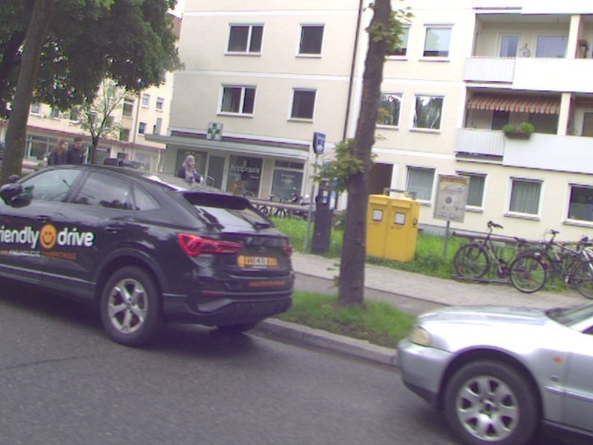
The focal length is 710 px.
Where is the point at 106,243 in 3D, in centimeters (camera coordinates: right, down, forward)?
(-174, 18, 652)

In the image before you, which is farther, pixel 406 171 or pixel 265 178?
pixel 265 178

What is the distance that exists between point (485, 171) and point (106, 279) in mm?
24095

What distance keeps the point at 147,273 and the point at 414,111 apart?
25.3 m

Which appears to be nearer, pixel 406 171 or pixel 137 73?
pixel 137 73

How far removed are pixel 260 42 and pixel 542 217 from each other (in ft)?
61.1

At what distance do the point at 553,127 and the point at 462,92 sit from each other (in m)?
3.90

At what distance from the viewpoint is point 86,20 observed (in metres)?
22.3

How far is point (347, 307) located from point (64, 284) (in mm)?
3369

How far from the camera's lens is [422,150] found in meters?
30.0

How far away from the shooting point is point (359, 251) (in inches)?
338

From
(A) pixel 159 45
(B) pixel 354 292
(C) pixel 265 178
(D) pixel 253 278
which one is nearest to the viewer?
(D) pixel 253 278

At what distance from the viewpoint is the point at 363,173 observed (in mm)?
8525

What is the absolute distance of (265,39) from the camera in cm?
3402

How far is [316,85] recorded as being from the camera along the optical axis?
3257cm

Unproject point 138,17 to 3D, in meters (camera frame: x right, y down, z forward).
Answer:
(-4.80, -6.00, 21.40)

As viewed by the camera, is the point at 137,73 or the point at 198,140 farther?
the point at 198,140

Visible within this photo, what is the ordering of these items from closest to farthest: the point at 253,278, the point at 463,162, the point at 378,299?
the point at 253,278 < the point at 378,299 < the point at 463,162

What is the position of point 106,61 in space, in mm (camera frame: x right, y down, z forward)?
(-7626, -6219, 28283)

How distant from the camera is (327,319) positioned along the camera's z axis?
26.9ft

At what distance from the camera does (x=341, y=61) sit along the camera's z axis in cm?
3198

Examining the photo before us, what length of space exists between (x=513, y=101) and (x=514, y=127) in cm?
145

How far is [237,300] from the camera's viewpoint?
20.7 feet
